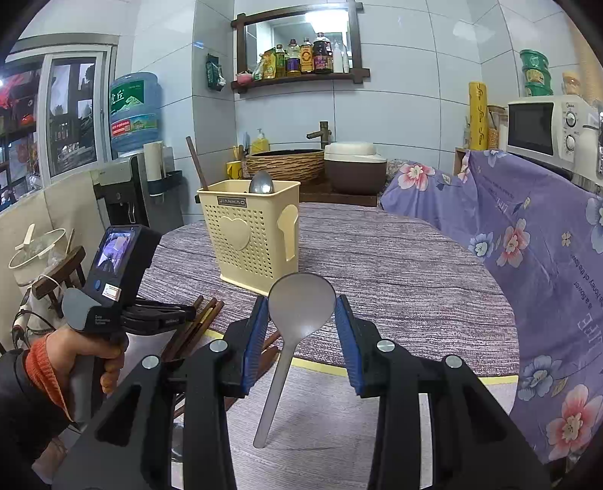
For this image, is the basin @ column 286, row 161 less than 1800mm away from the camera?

yep

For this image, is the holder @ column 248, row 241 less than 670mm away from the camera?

yep

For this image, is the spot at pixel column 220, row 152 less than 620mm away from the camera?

nope

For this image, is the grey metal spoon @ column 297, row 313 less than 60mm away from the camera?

nope

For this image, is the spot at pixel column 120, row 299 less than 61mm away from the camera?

nope

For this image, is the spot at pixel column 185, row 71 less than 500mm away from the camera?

nope

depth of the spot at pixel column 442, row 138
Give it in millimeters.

I'd estimate 1013mm.

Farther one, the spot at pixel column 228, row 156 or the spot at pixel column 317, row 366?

The spot at pixel column 228, row 156 lies farther out.

